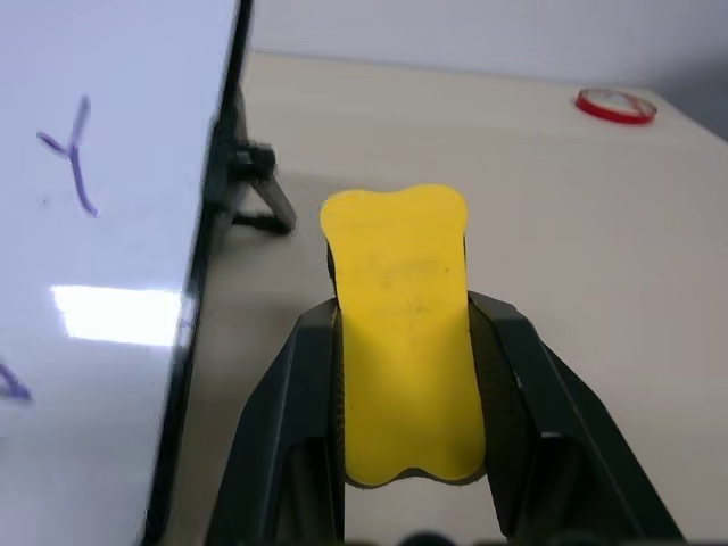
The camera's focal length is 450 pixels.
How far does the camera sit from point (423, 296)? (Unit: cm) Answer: ~9cm
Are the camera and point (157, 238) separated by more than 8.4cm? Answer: yep
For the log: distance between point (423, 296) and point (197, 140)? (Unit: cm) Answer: ~10cm
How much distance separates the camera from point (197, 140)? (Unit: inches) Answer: ~6in
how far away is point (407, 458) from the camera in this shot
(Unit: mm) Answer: ~82mm
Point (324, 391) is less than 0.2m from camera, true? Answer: yep
